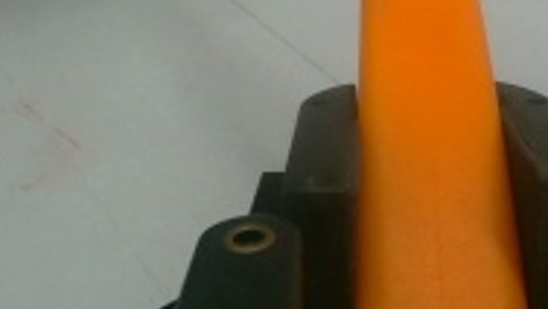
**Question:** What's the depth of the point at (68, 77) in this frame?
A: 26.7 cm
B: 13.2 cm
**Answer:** A: 26.7 cm

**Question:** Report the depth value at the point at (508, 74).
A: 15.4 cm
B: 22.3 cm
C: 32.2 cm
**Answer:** B: 22.3 cm

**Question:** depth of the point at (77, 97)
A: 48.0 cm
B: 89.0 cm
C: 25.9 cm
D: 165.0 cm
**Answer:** C: 25.9 cm

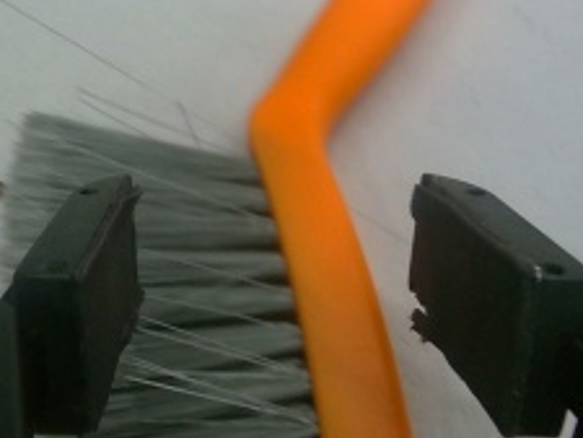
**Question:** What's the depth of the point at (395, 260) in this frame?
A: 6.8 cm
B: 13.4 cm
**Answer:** B: 13.4 cm

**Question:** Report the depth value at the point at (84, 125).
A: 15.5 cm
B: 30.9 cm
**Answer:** A: 15.5 cm

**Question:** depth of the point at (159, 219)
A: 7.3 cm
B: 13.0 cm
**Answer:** B: 13.0 cm

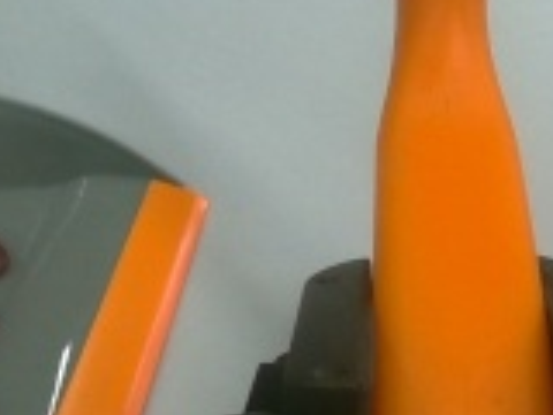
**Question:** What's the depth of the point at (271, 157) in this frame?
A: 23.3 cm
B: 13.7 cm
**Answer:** A: 23.3 cm

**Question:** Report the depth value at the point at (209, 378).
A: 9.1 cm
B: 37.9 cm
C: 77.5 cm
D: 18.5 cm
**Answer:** D: 18.5 cm

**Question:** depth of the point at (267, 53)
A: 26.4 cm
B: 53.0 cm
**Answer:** A: 26.4 cm

